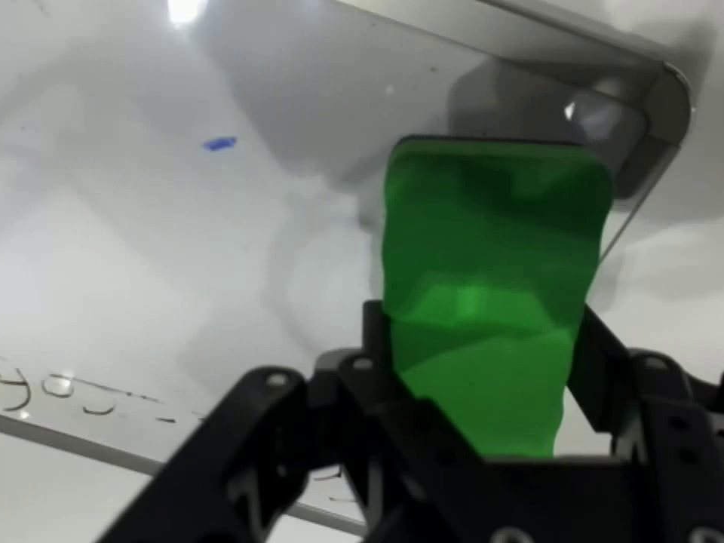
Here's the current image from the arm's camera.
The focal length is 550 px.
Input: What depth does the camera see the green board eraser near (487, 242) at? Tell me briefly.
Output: Its depth is about 5.6 inches.
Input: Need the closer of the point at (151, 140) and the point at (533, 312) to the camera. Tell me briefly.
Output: I'd say the point at (533, 312).
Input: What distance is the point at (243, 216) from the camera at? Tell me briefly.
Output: The depth is 8.5 inches.
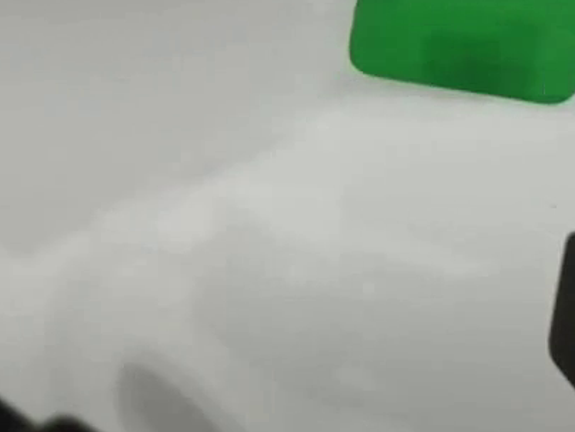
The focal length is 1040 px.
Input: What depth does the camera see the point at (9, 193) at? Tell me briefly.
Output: Its depth is about 13.3 inches.
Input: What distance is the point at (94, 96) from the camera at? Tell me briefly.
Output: The depth is 12.3 inches.
